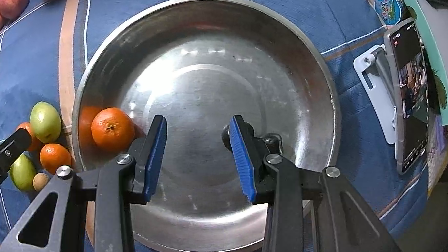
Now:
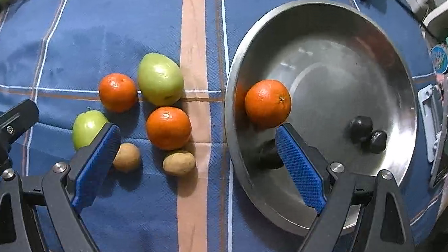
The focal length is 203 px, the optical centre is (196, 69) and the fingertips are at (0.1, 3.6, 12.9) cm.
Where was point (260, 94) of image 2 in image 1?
[94, 125]
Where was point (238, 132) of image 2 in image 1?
[87, 160]
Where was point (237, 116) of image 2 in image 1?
[83, 147]
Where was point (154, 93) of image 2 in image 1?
[37, 135]
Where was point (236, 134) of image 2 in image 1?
[83, 163]
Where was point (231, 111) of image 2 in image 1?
[77, 144]
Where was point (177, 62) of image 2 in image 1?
[57, 104]
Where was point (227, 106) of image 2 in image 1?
[74, 140]
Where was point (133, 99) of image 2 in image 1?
[36, 140]
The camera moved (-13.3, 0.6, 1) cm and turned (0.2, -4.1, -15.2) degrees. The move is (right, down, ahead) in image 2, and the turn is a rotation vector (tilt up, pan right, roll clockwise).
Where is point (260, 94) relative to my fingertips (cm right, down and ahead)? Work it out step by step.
Same point in image 1: (94, 125)
Lens distortion: too large to triangulate
Estimated depth ≈ 14.9 cm
Right of the camera ≈ 4.9 cm
Down from the camera ≈ 1.9 cm
From the fingertips = (right, down, depth) − fingertips = (4.9, 1.9, 14.9) − (0.1, 3.6, 12.9) = (4.8, -1.7, 2.0) cm
Would the fingertips close on that exact spot? no
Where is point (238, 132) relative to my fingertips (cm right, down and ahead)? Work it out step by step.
Same point in image 1: (87, 160)
Lens distortion: too large to triangulate
Estimated depth ≈ 14.4 cm
Right of the camera ≈ 3.1 cm
Down from the camera ≈ 4.7 cm
From the fingertips = (right, down, depth) − fingertips = (3.1, 4.7, 14.4) − (0.1, 3.6, 12.9) = (3.0, 1.1, 1.5) cm
Would the fingertips close on that exact spot? maybe
